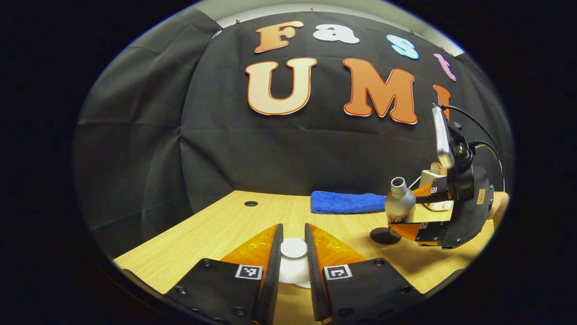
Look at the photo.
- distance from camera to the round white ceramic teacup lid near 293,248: 10 cm
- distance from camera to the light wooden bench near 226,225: 38 cm
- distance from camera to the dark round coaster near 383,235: 30 cm
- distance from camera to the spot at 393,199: 20 cm
